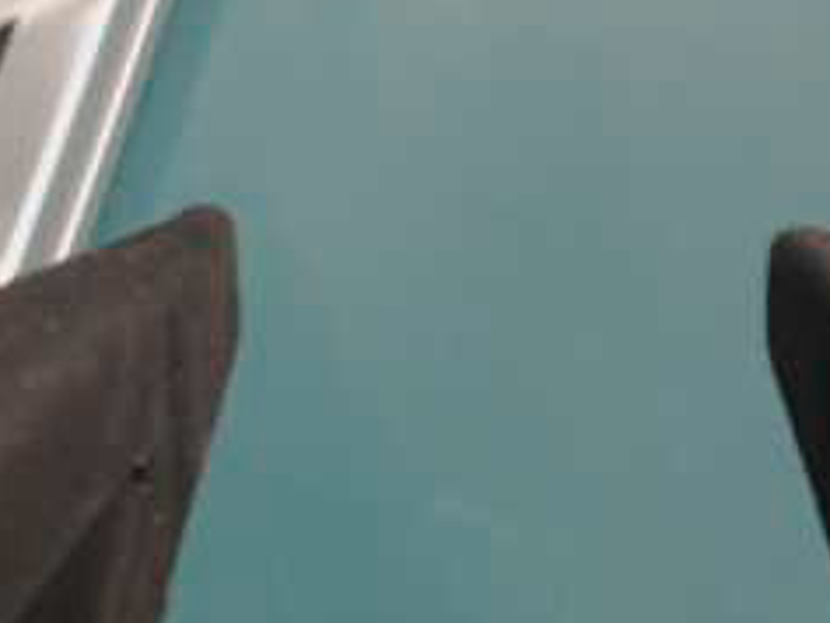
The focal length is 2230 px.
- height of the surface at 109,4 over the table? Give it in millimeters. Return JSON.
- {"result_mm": 31}
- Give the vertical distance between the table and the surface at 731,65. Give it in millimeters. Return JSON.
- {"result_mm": 0}
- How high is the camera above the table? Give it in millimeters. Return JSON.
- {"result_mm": 269}
